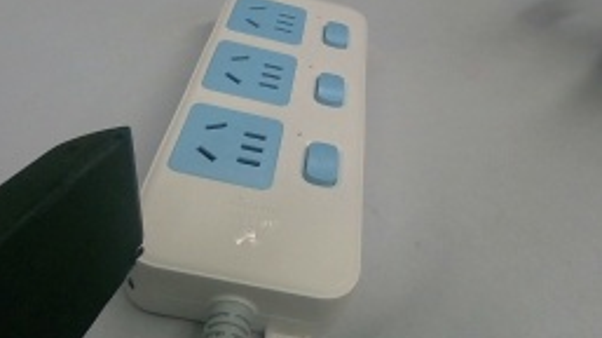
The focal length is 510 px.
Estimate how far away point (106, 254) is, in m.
0.079
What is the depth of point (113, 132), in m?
0.086
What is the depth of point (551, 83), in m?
0.321
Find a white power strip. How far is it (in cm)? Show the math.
Pixel: (251, 195)
Endpoints: (168, 125), (362, 208)
Size in the image = √((362 − 168)² + (208 − 125)²) = 211 px
Real size ≈ 7.4 cm
Depth = focal length × real size / size in the image = 510 × 7.4 / 211 = 17.9 cm
